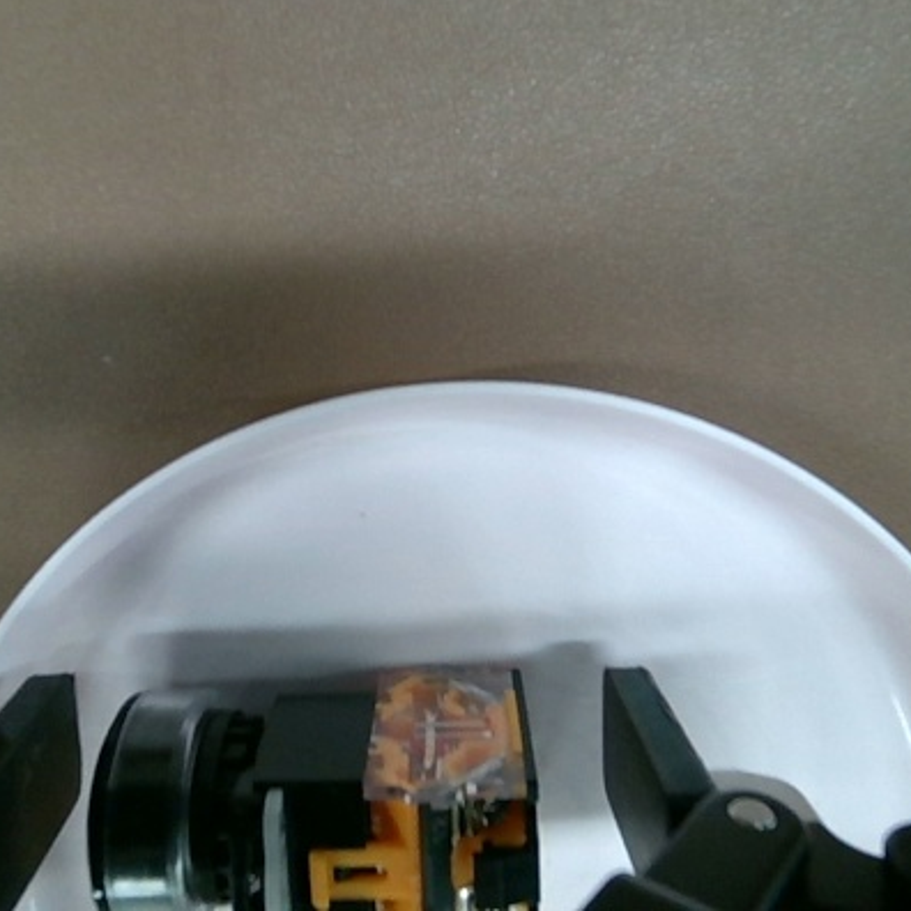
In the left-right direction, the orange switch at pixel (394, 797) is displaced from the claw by one centimetre right.
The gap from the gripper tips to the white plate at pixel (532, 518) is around five centimetres.
